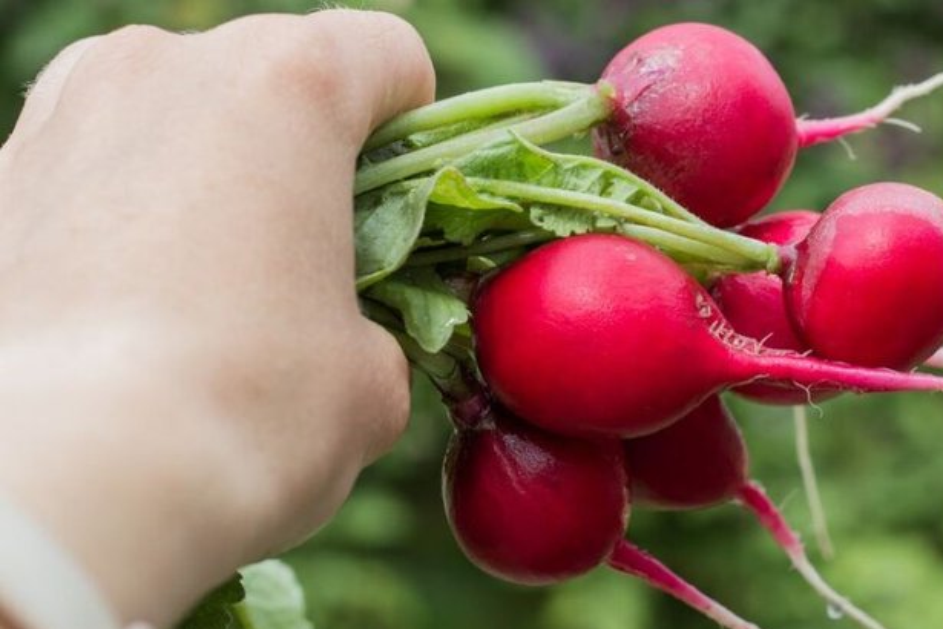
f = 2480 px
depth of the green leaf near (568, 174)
42.0cm
